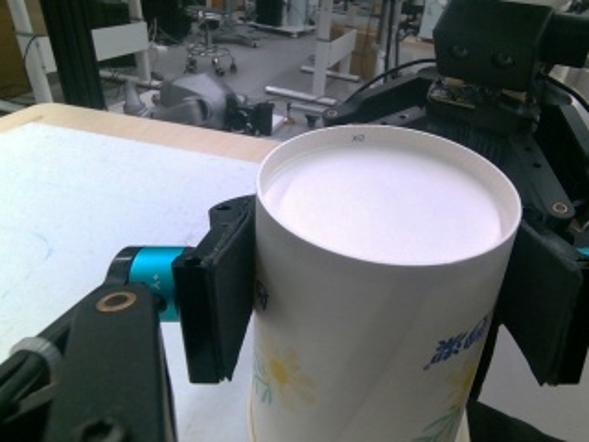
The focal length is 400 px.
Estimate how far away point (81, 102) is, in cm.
120.1
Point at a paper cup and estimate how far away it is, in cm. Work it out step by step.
Location: (391, 210)
Edge pixels: (257, 281), (497, 290)
Size in the image = √((497 − 257)² + (290 − 281)²) = 240 px
Physical size ≈ 5.0 cm
Distance from the camera = focal length × physical size ÷ size in the image = 400 × 5.0 ÷ 240 = 8.3 cm
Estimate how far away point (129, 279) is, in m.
0.08
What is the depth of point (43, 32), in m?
1.80
